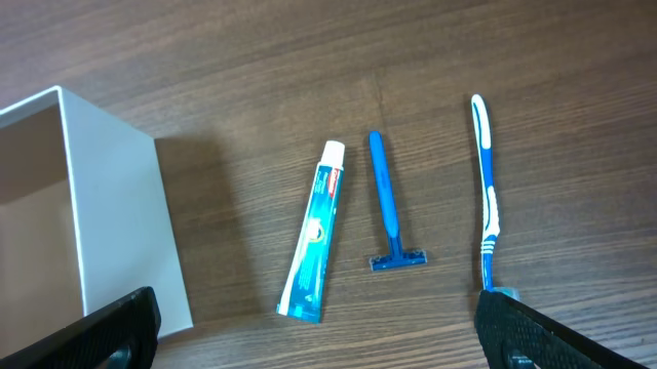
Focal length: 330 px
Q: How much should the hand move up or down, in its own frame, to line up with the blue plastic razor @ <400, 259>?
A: Shift 8.5 centimetres down.
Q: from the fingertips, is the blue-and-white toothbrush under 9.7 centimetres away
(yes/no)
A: no
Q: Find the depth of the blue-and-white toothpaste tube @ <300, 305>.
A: It's roughly 25.9 centimetres from the lens.
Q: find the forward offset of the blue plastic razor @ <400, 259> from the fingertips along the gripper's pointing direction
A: Approximately 13.2 centimetres.
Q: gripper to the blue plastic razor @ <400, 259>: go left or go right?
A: right
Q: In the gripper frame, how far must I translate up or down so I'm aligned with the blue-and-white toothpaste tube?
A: Just 12.3 centimetres down.
